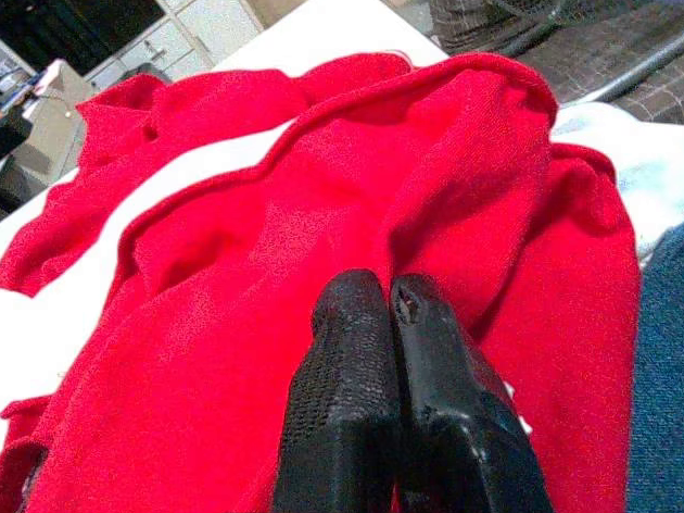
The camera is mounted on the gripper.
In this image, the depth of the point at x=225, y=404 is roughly 104mm.
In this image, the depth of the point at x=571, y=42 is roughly 729mm.
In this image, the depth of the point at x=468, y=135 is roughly 107mm.
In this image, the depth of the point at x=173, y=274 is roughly 160mm.
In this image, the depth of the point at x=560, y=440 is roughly 94mm.
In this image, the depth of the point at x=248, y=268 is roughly 136mm.
